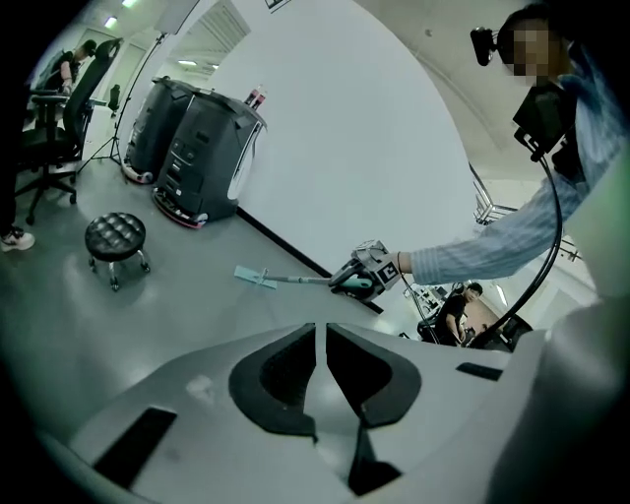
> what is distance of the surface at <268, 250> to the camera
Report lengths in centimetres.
155.7 centimetres
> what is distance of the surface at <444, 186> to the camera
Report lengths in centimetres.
131.2 centimetres
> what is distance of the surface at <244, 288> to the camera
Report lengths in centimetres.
99.5 centimetres
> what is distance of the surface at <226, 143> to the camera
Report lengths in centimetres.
85.3 centimetres
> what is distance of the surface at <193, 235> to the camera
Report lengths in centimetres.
100.2 centimetres
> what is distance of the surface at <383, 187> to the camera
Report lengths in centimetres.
139.0 centimetres
